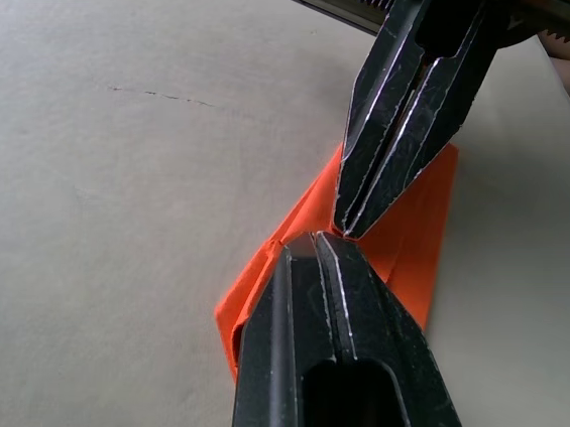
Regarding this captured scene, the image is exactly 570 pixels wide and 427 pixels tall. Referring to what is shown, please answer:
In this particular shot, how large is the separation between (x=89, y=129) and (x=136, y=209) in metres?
0.033

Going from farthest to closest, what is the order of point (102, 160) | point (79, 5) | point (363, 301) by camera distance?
point (79, 5) → point (102, 160) → point (363, 301)

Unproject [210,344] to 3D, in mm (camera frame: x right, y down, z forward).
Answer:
(-17, 31, 92)

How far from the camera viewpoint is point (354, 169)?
10.5cm

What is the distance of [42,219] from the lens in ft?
0.328

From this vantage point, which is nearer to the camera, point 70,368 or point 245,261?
point 70,368

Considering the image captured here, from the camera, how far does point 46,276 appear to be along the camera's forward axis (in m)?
0.092

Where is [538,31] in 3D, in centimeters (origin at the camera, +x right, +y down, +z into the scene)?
(6.8, -4.9, 10.7)

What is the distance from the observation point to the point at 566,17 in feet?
0.327

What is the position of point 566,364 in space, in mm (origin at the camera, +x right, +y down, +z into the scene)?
(82, 44, 113)

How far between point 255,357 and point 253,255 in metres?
0.047

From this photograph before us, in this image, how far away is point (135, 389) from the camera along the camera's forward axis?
0.083 meters

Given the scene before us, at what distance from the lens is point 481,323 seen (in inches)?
4.47

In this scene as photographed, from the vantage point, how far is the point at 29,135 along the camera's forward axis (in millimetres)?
114

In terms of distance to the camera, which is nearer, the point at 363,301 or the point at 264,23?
the point at 363,301

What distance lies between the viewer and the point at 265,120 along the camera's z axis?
5.56 inches

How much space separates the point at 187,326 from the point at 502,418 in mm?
83

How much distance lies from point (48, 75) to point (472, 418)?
0.160 m

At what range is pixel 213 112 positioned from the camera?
137 mm

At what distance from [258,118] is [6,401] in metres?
0.106

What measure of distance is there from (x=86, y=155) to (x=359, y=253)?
8.4 centimetres

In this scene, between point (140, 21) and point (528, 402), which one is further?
point (140, 21)

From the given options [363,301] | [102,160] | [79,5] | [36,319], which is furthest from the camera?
[79,5]
